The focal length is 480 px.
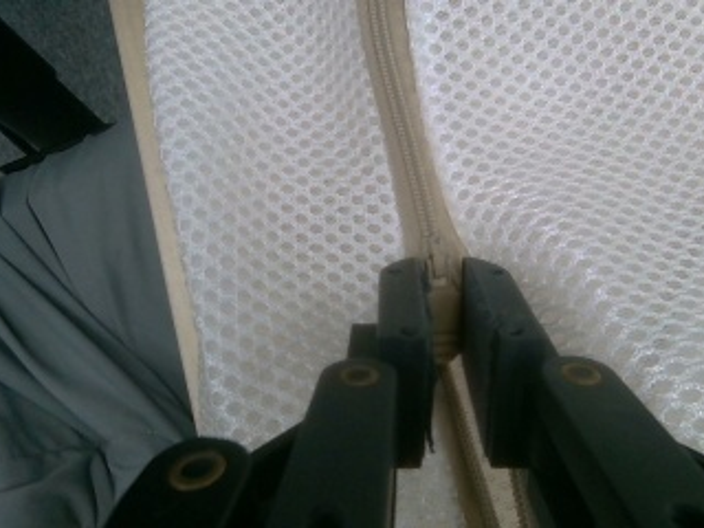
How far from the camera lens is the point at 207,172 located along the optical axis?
4.26 inches

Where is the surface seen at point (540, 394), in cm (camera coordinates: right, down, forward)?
(2.6, 1.8, 6.5)

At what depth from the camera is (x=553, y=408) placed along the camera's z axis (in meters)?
0.06

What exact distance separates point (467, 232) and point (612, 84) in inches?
2.58

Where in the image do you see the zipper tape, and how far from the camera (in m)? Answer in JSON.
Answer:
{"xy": [403, 133], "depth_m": 0.104}

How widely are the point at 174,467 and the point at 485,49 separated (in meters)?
0.13

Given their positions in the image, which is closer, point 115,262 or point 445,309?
point 445,309

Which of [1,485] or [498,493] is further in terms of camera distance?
[1,485]

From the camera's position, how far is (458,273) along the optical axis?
9.5cm

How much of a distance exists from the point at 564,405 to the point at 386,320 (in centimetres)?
2.9

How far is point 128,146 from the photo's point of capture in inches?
9.58

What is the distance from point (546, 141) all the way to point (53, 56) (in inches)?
38.14

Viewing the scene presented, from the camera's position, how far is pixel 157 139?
11.4cm

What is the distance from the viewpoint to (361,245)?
10.0 centimetres

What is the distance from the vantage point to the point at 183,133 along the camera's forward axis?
0.11 m

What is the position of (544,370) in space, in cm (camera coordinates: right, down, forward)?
(2.7, 1.5, 6.5)

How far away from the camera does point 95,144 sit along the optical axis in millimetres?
254

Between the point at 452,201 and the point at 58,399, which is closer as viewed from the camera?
the point at 452,201
